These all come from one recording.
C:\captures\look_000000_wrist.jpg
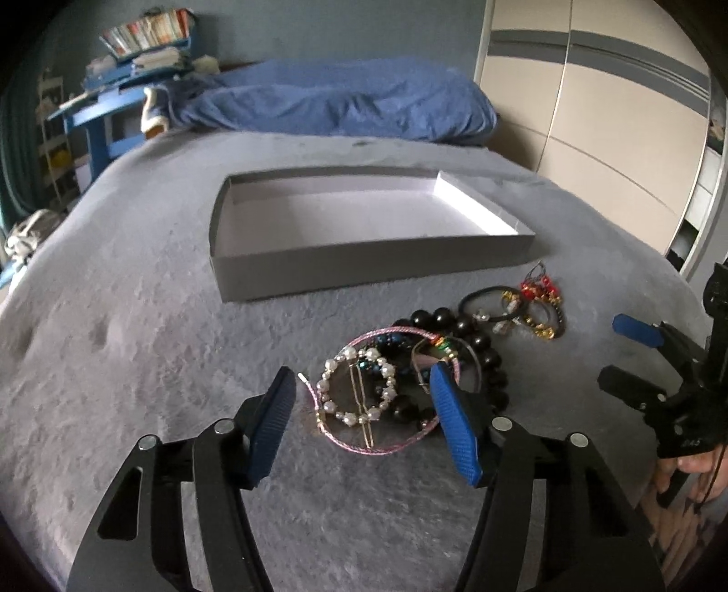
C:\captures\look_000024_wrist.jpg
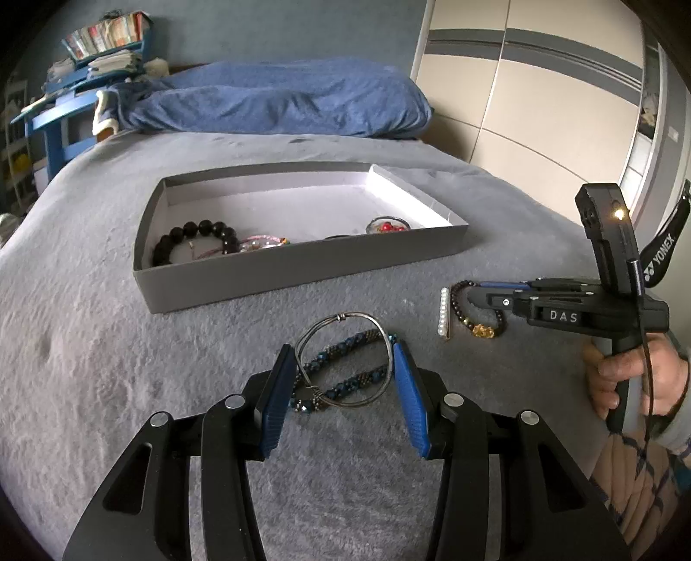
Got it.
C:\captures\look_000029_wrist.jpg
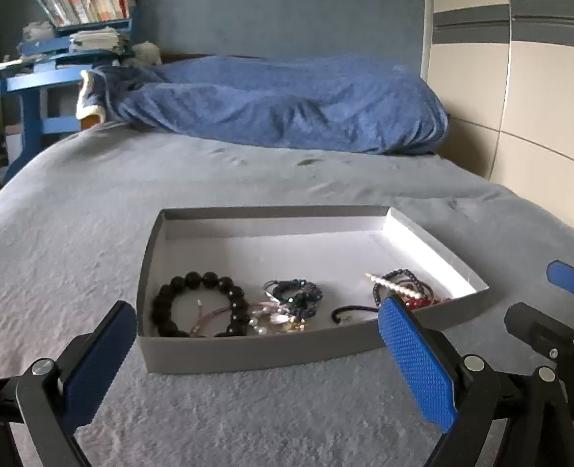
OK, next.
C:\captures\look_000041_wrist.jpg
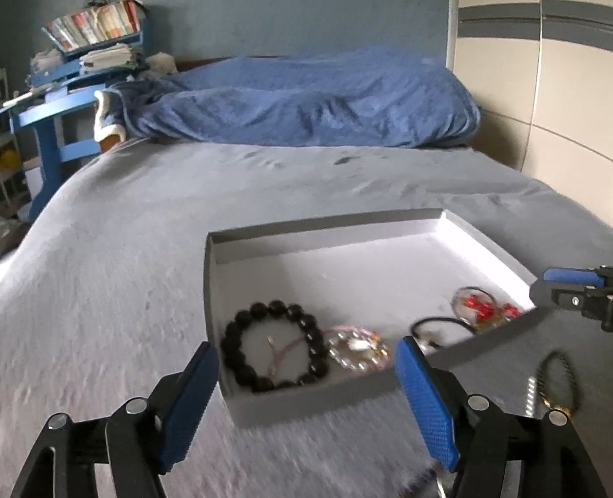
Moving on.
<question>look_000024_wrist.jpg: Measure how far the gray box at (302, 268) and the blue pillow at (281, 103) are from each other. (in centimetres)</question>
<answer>94.0 centimeters</answer>
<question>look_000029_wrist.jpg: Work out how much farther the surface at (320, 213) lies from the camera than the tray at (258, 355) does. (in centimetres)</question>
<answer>18.8 centimeters</answer>
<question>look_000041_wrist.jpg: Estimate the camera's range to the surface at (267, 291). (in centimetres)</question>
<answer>26.7 centimeters</answer>
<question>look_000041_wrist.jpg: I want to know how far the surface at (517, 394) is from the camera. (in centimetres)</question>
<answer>16.5 centimeters</answer>
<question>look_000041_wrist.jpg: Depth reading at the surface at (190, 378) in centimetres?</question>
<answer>8.3 centimeters</answer>
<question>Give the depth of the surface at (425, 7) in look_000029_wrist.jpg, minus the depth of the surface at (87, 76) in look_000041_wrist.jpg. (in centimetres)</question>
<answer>71.2 centimeters</answer>
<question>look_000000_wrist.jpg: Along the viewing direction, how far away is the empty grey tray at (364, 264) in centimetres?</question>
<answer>19.0 centimeters</answer>
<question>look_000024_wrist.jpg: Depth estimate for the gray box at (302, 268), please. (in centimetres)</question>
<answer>17.8 centimeters</answer>
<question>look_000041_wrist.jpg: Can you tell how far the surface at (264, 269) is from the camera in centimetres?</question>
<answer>29.5 centimeters</answer>
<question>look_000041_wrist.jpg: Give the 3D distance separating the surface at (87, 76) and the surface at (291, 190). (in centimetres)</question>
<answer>115.0 centimeters</answer>
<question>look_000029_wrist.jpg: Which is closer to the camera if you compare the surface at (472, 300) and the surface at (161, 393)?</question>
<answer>the surface at (161, 393)</answer>
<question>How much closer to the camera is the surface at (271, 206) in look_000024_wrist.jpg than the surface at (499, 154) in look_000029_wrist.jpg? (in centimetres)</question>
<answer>100.1 centimeters</answer>
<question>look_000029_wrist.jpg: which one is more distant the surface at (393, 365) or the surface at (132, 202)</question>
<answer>the surface at (132, 202)</answer>
